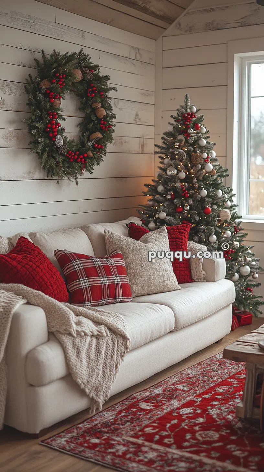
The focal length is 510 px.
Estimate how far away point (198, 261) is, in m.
3.789
